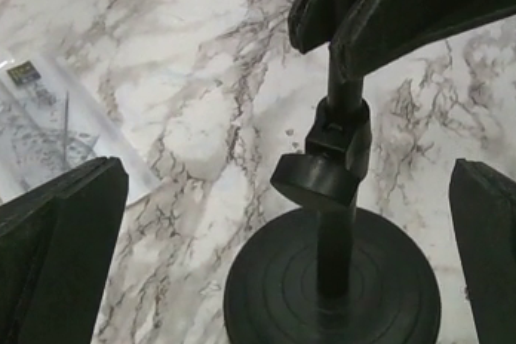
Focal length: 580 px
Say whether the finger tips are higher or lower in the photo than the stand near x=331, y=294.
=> Higher.
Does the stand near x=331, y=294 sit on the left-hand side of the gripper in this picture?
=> No.
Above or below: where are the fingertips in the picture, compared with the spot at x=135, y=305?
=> Above.
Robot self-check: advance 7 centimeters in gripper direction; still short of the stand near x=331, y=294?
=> No.
